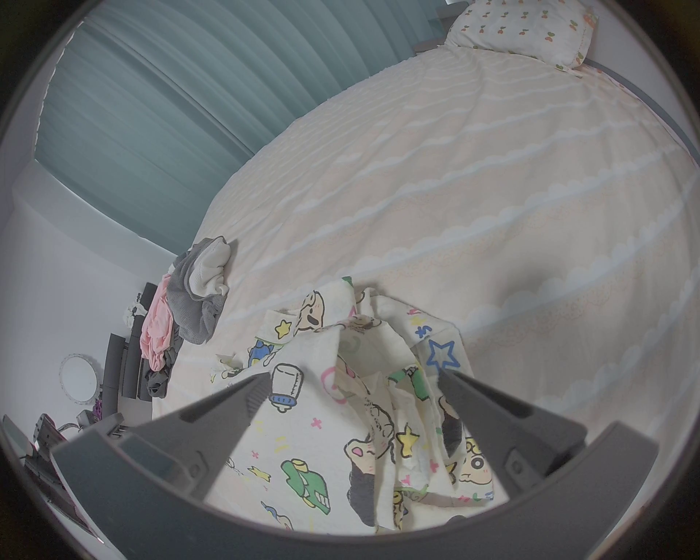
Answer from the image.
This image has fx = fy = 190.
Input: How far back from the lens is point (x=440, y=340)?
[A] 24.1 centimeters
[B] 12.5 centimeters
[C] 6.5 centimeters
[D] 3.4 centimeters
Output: [B] 12.5 centimeters
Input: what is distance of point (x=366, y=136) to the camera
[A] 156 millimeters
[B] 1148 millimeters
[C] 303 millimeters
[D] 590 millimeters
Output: [C] 303 millimeters
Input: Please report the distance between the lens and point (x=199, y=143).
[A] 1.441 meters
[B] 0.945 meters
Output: [B] 0.945 meters
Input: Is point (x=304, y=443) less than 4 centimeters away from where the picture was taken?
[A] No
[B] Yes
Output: [A] No
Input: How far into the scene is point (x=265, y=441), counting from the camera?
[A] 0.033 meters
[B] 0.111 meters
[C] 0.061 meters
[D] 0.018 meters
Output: [B] 0.111 meters
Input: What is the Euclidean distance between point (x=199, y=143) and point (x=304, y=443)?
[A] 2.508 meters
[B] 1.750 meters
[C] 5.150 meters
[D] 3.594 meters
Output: [B] 1.750 meters
